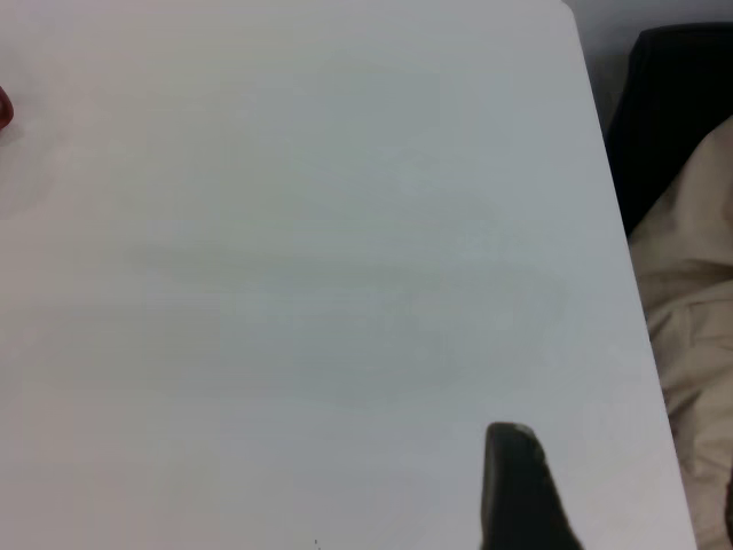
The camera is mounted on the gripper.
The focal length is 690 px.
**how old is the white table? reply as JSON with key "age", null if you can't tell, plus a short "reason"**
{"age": null, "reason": "the photo doesn't show how old the table is"}

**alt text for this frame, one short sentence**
A nearly empty white tabletop seen from above, with a dark gripper finger at the bottom.

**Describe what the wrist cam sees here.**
A mostly bare white tabletop fills the view, with a dark gripper finger poking in at the bottom right. Part of a dark red object shows at the left edge. Past the table's right edge there's some beige fabric and something black.

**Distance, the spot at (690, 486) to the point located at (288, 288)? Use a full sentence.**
The Euclidean distance from the spot at (690, 486) to the point located at (288, 288) measures 14.9in.

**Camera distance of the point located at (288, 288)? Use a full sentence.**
The distance between the lens and the point located at (288, 288) is 20.7in.

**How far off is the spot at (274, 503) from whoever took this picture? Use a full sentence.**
The range from the camera to the spot at (274, 503) is 17.6in.

